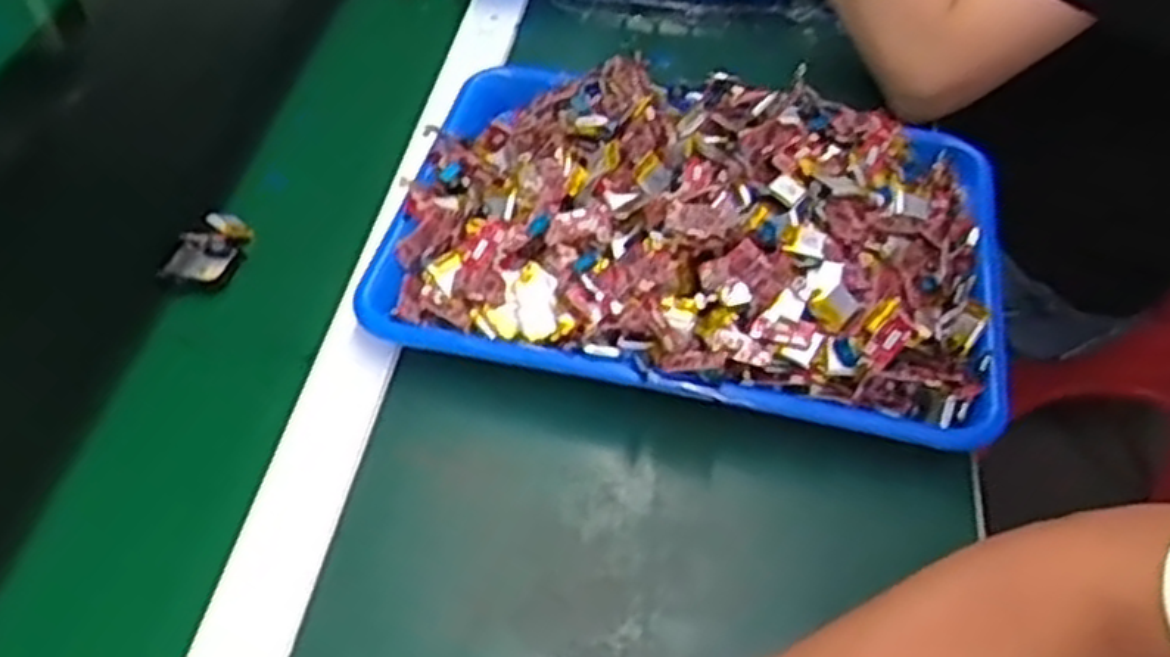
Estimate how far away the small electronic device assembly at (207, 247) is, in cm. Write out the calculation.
Edge pixels: (230, 213), (188, 284)
Physical span: about 4.7 cm
Span in pixels = sqrt((230 - 188)^2 + (284 - 213)^2) = 82 px
Focal length: about 1080 px
Distance = focal length * physical span / span in pixels = 1080 * 4.7 / 82 = 61.9 cm
